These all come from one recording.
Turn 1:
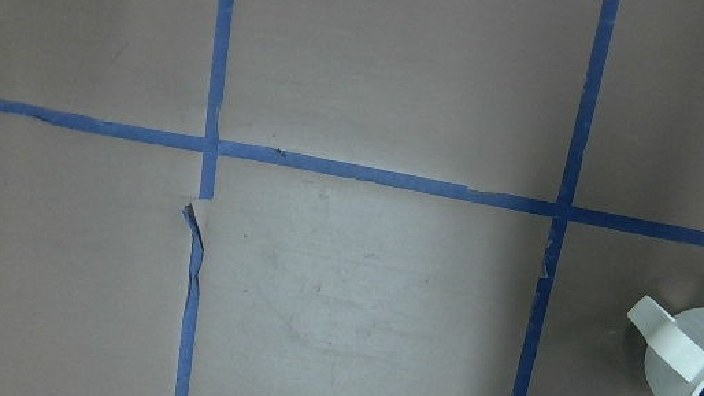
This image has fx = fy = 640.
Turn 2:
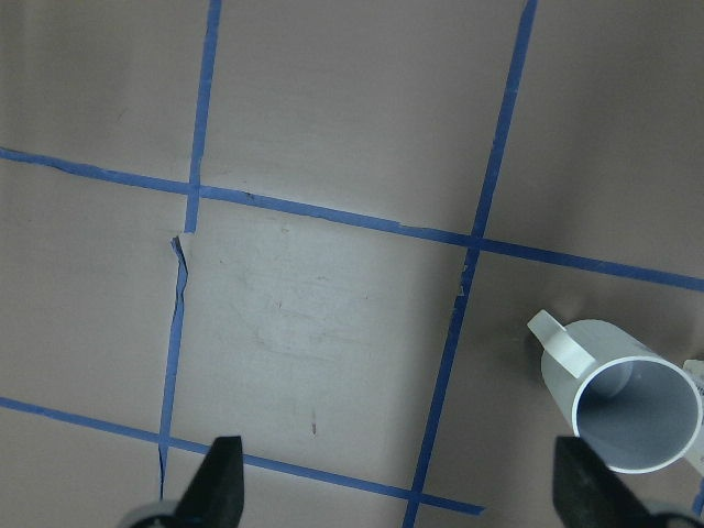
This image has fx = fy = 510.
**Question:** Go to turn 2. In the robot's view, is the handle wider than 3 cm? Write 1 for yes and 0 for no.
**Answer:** 0

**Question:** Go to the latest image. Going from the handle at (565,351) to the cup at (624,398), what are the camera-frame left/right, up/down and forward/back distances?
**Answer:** right by 7.6 cm, down by 5.0 cm and forward by 6.9 cm

